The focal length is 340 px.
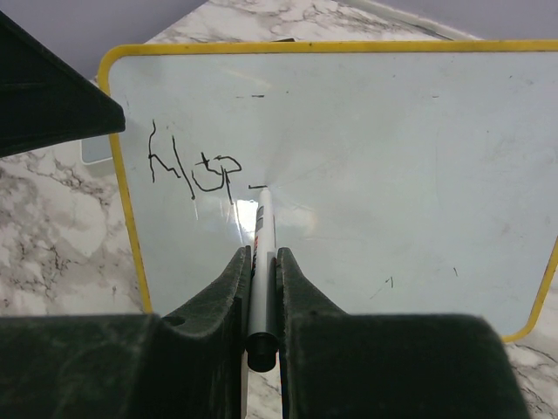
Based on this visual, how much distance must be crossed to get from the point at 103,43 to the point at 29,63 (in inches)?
17.40

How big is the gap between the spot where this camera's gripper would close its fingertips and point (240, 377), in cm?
6.5

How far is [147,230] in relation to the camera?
0.772ft

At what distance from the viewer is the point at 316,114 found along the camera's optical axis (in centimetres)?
20.1

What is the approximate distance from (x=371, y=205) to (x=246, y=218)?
3.27 inches

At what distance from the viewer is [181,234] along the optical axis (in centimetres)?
23.6

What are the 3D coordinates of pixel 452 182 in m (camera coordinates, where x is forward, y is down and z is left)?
(0.214, -0.018, -0.107)

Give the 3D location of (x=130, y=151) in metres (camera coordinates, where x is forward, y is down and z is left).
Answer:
(0.214, -0.038, 0.095)

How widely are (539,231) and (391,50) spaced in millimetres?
155

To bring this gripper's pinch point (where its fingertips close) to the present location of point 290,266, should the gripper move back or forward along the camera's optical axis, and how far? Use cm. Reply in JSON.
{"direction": "back", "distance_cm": 3.1}

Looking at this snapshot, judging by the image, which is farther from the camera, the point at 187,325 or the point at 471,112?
the point at 471,112

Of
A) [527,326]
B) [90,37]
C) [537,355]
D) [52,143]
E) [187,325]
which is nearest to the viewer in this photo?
[187,325]

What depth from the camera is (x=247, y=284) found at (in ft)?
0.34

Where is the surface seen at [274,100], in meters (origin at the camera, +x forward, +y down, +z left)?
(0.199, -0.065, 0.004)

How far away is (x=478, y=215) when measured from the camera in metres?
0.22

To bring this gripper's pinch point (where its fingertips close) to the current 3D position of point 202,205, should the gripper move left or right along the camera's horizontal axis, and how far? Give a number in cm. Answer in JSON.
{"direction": "left", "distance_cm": 4.7}

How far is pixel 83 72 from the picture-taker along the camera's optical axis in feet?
1.60

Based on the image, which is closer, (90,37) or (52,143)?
(52,143)

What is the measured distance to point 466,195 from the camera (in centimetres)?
21.6

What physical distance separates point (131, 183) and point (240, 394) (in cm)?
17.3

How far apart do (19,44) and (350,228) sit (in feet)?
0.63

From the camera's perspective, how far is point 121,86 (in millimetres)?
198

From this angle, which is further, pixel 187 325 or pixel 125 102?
pixel 125 102

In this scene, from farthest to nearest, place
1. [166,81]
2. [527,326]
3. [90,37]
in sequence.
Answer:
[90,37], [527,326], [166,81]

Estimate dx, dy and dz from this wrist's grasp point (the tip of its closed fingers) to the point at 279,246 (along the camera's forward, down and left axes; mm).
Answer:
(87, 4, -4)

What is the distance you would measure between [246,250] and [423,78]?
140 millimetres

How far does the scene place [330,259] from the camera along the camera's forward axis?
0.24 m
